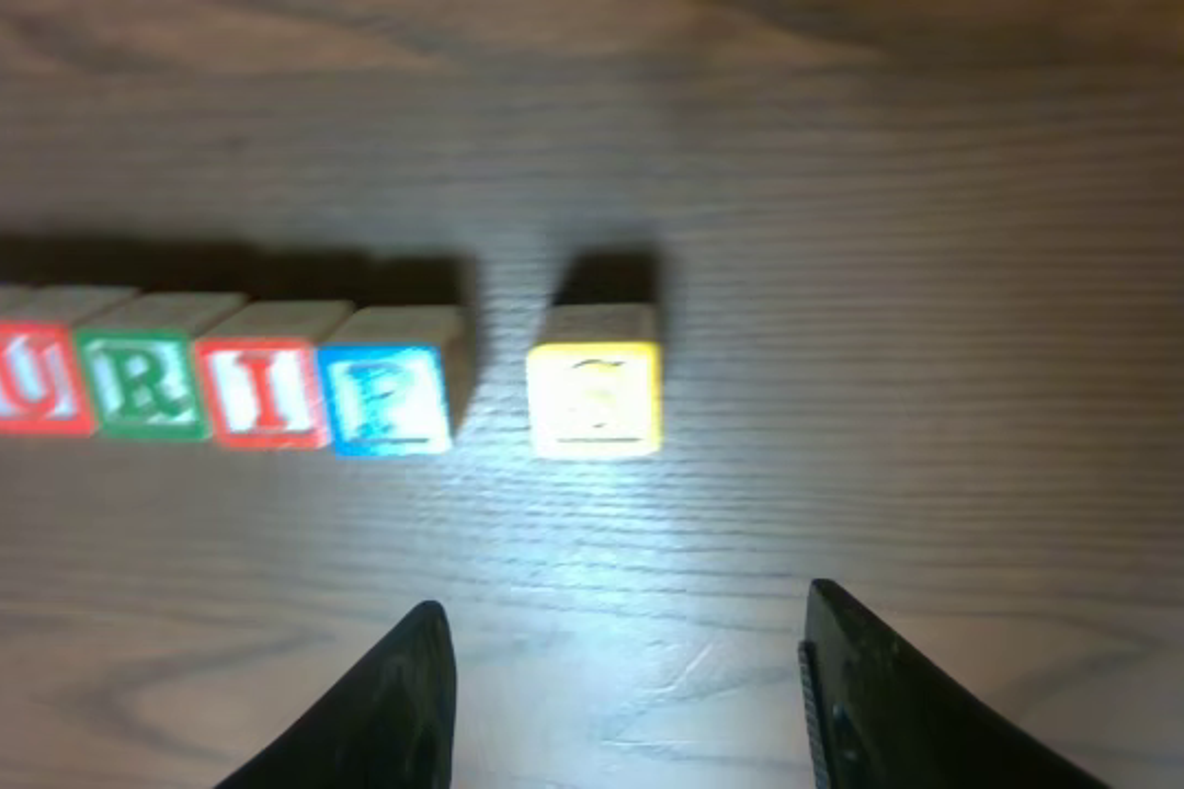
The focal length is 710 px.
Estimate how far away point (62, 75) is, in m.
0.175
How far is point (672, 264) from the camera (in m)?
0.189
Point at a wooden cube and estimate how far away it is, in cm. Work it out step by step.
Pixel: (137, 340)
Opposite edges: (160, 294), (160, 439)
Span in pixels = 439 − 294 = 145 px
True span ≈ 3.8 cm
Distance from the camera = focal length × true span / span in pixels = 710 × 3.8 / 145 = 18.6 cm
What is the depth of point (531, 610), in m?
0.239
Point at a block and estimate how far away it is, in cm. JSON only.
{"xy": [595, 358], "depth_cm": 16.8}
